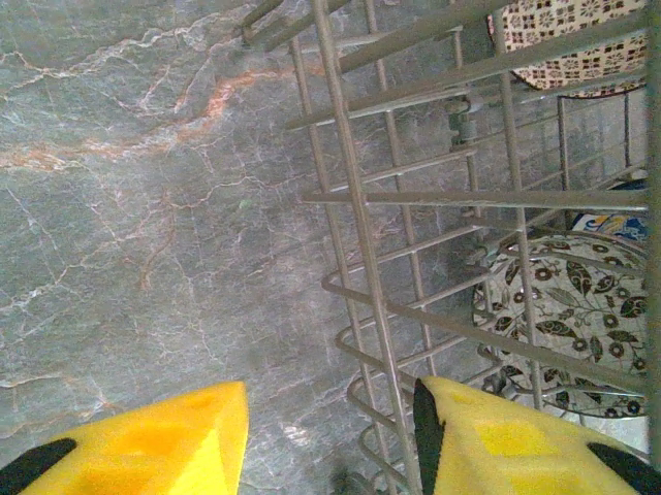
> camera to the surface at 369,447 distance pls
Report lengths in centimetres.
Its depth is about 25.6 cm.
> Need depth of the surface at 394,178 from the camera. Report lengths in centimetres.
That's 24.8 cm.
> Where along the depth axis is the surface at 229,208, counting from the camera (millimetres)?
The surface at 229,208 sits about 192 mm away.
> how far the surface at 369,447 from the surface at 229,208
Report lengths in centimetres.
It's about 17.4 cm.
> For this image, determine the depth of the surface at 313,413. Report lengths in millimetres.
229 mm, roughly.
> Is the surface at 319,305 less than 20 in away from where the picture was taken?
Yes.
